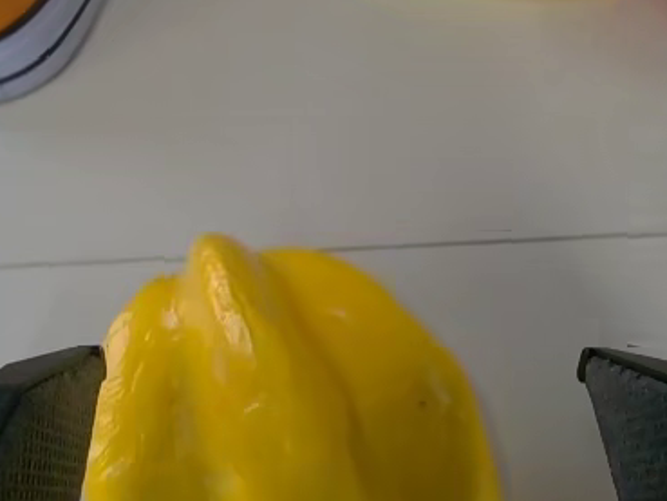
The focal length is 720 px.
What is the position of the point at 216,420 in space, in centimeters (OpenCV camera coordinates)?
(-1.9, 2.8, 11.5)

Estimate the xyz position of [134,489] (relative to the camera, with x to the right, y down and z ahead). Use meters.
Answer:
(-0.034, 0.041, 0.118)

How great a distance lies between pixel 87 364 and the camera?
9.4cm

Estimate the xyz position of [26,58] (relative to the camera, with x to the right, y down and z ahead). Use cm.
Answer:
(-12.3, -7.7, 28.4)

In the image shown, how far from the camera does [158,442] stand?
4.77 inches

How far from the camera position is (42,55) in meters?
0.287

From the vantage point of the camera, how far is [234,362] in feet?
0.387

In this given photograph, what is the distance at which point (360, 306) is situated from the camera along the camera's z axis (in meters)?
0.143

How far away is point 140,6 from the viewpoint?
33.6 cm

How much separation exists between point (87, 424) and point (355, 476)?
0.140 ft

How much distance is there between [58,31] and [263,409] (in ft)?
0.777

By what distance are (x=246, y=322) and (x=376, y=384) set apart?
2.8 centimetres

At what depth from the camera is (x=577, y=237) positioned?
20.1 cm

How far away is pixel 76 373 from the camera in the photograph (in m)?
0.089

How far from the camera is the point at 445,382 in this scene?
134 mm
